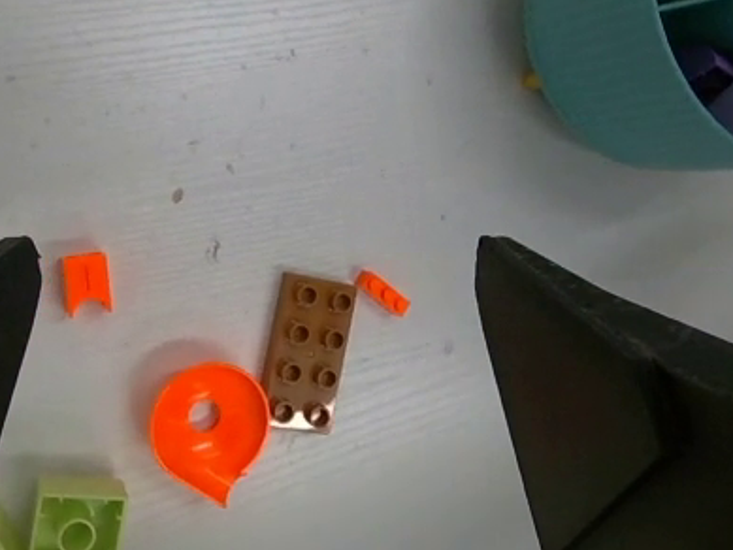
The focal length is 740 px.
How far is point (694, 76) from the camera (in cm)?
29.4
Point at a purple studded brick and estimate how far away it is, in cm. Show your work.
Location: (709, 72)
Opposite edges: (683, 48), (724, 89)
Size in the image = sqrt((724 - 683)**2 + (89 - 48)**2) = 58 px
Real size ~ 2.3 cm
Depth = focal length * real size / size in the image = 740 * 2.3 / 58 = 29.3 cm
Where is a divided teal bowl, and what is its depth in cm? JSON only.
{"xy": [603, 63], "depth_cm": 29.7}
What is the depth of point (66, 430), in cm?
28.3
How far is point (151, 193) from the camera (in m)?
0.298
